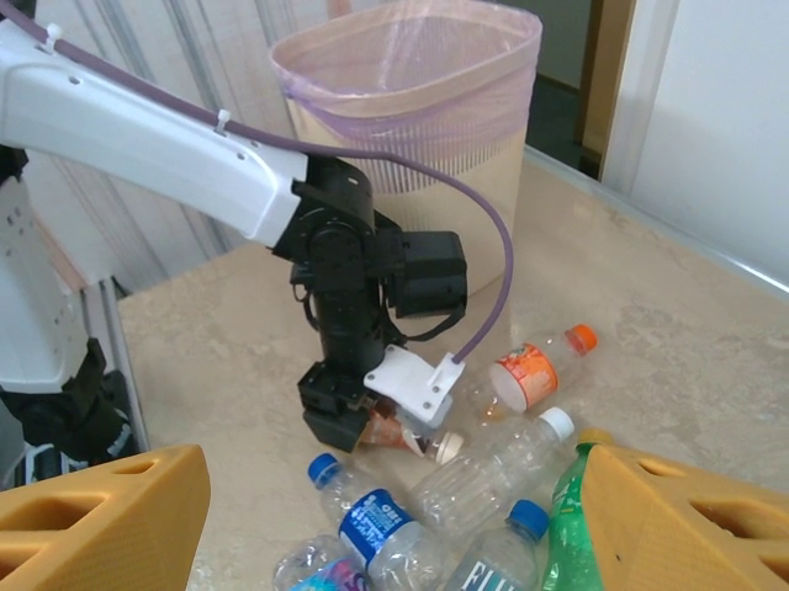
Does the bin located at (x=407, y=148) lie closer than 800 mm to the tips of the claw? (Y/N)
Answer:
Y
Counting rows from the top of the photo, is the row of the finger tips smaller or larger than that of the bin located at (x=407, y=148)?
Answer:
larger
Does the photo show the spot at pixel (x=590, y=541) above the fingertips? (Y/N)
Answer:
N
